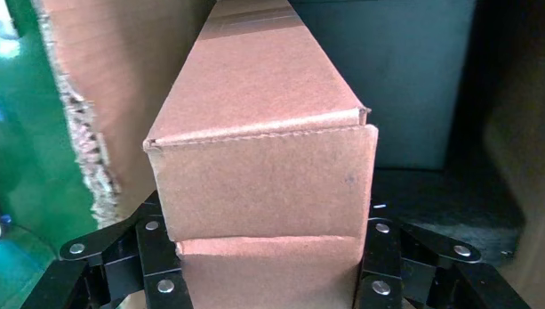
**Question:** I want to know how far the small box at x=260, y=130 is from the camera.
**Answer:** 9.7 centimetres

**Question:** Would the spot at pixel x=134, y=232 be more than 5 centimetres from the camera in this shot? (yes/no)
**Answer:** yes

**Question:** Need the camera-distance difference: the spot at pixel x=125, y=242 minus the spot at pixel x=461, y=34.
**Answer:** -22.8 centimetres

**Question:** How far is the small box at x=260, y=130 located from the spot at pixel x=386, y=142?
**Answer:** 34.5 centimetres

